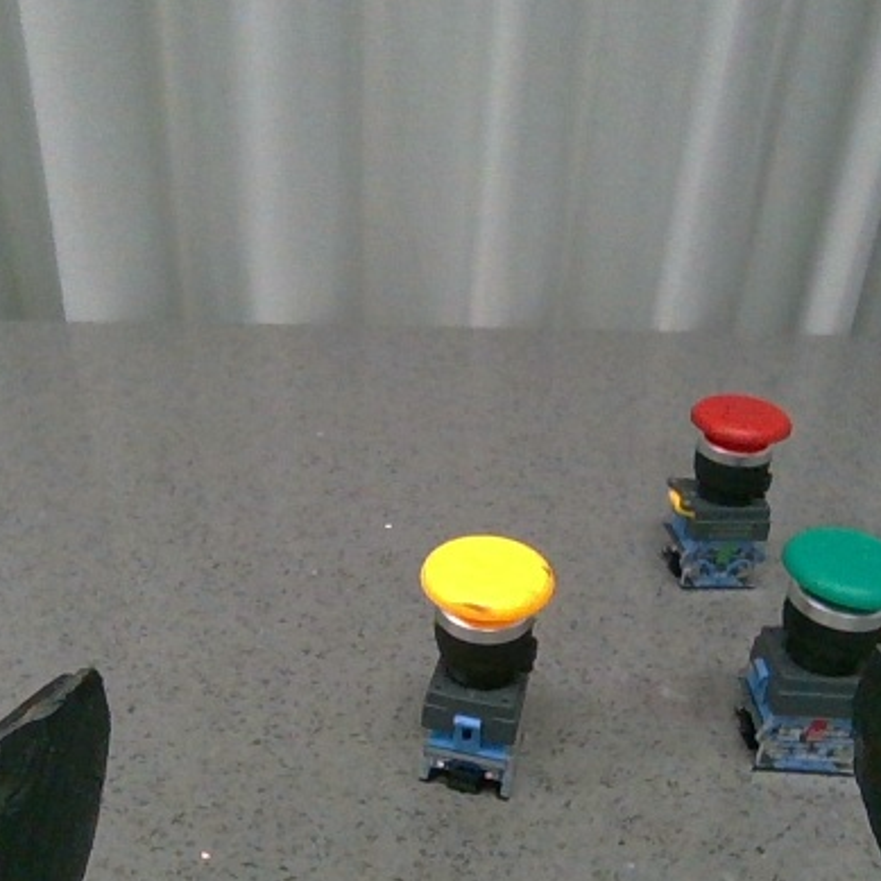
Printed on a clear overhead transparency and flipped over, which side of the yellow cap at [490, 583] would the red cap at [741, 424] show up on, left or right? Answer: Left
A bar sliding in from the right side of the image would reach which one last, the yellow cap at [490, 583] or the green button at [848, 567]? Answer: The yellow cap
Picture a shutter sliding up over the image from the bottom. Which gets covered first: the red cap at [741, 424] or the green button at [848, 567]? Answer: The green button
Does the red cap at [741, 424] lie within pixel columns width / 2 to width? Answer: Yes
